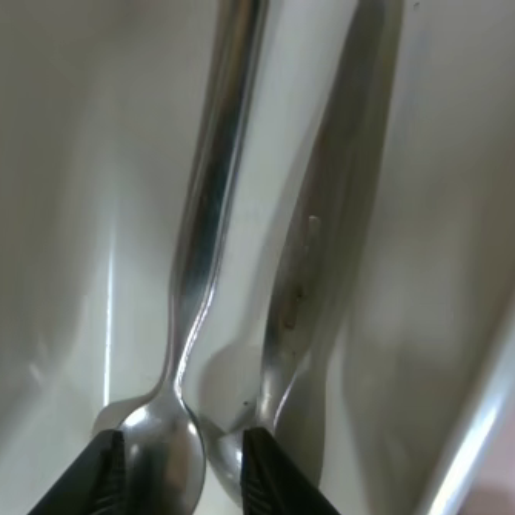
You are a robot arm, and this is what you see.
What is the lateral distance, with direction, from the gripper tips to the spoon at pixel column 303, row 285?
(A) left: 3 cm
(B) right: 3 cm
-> (B) right: 3 cm
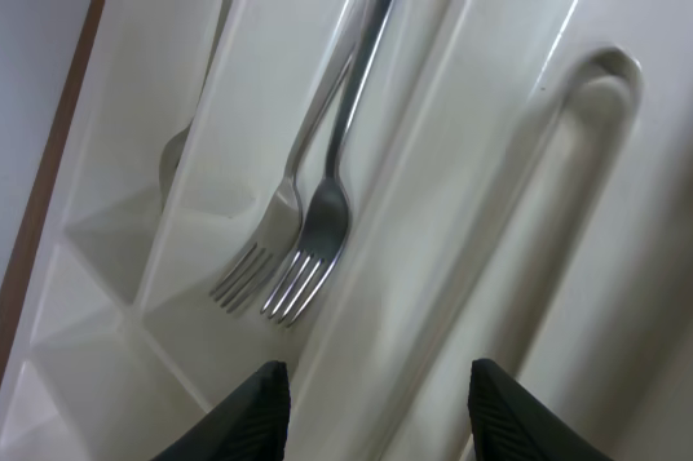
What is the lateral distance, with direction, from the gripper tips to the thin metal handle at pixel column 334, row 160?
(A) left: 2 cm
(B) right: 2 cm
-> (A) left: 2 cm
